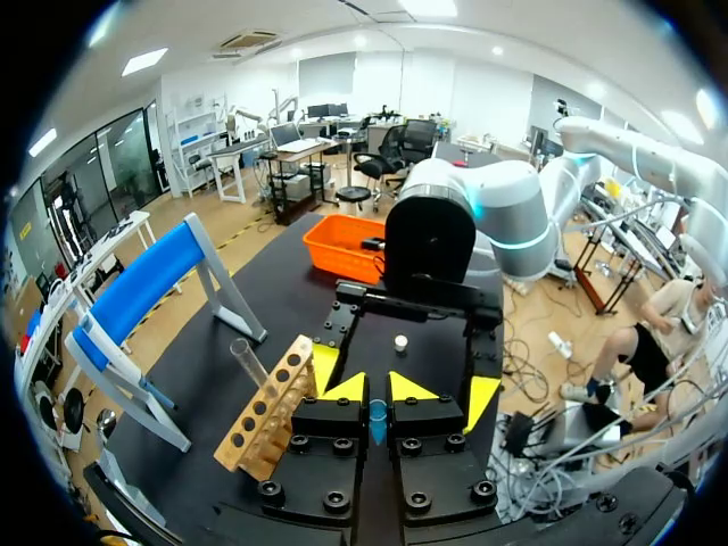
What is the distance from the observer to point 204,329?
1.472ft

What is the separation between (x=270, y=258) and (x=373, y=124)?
3726mm

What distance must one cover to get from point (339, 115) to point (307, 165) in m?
2.953

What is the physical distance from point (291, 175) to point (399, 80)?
3.463 m

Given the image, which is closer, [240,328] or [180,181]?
[240,328]

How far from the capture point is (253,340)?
44.5cm

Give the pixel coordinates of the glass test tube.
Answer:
(247, 365)

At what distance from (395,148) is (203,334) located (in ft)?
8.467

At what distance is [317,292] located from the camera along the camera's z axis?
554mm

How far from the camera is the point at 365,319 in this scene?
1.657ft

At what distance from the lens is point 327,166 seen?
2701 mm

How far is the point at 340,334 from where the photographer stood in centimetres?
16.0

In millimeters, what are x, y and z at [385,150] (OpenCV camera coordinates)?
(89, -1358, 2176)

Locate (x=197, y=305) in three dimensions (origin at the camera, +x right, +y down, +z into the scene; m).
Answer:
(-1.344, 0.153, 1.452)

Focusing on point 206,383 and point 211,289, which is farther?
point 211,289

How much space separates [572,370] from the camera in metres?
1.153

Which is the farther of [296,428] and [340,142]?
[340,142]

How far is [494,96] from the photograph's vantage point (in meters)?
3.146
